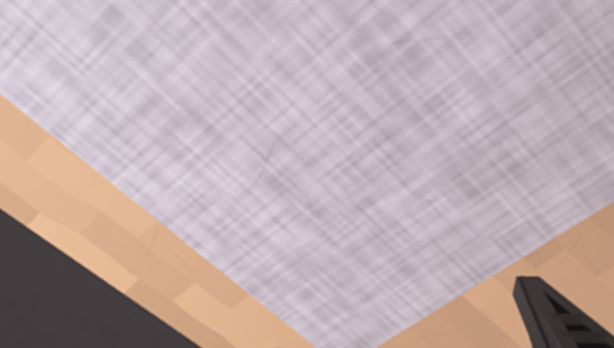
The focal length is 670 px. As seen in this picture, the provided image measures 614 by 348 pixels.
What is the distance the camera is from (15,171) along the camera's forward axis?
1.453 feet

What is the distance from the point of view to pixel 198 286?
1.616 ft

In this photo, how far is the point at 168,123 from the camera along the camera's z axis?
421mm

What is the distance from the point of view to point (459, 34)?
15.17 inches

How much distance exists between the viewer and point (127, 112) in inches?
16.42

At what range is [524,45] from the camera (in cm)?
38.8

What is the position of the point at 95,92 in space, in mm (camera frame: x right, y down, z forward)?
(-131, -50, 410)

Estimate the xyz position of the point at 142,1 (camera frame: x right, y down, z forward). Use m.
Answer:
(-0.094, -0.099, 0.379)

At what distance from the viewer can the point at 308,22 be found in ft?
1.26

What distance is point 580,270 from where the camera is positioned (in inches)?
18.74

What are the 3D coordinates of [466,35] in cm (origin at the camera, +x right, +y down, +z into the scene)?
(9.3, -8.0, 38.5)

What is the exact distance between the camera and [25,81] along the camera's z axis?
40.7cm
